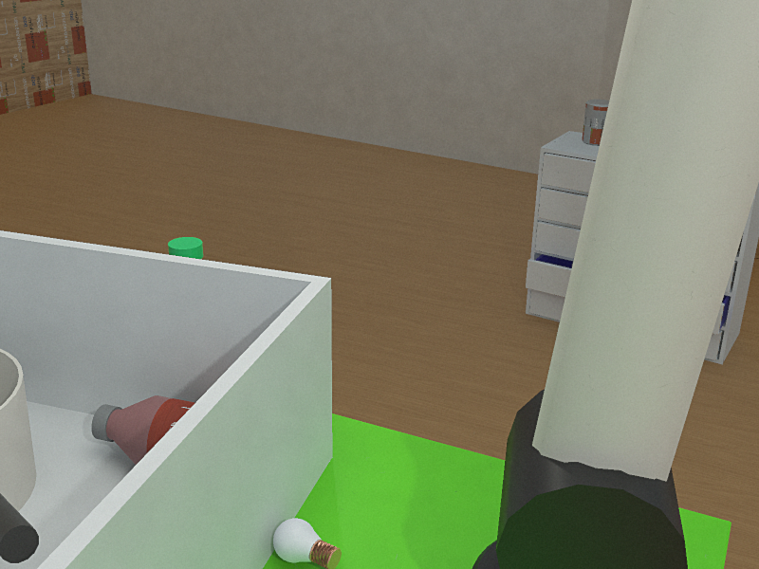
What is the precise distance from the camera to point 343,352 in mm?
2340

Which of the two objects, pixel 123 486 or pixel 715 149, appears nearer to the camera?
pixel 715 149

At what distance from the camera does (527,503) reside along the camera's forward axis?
501 mm

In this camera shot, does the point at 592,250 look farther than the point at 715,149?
Yes

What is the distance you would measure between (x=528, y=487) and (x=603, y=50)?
10.624ft

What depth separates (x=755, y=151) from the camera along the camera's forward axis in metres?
0.431

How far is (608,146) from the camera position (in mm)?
457

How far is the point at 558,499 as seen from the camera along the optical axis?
49.6cm

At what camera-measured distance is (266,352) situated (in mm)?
603

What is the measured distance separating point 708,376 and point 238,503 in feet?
6.239

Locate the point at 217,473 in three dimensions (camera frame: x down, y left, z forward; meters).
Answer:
(0.117, 0.100, 0.555)

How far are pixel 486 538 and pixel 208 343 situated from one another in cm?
27.8

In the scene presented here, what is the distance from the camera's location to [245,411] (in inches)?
22.95

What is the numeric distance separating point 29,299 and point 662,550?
573 millimetres

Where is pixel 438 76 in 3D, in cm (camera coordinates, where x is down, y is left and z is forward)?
(-90.2, -25.7, 389.5)

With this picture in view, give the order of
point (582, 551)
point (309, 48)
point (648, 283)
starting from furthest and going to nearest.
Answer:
1. point (309, 48)
2. point (582, 551)
3. point (648, 283)

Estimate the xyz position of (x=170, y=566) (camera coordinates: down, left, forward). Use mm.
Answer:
(160, 119, 510)

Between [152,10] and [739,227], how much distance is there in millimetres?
4600

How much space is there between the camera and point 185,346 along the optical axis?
76.8 cm

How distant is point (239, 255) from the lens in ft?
9.614

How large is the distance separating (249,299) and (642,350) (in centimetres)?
35.5

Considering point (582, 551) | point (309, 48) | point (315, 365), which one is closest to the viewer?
point (582, 551)

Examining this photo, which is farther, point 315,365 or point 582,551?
point 315,365
